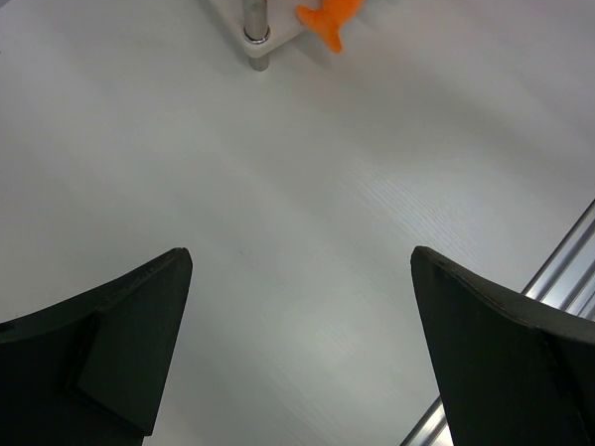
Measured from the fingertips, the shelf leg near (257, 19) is 31.6 cm away.
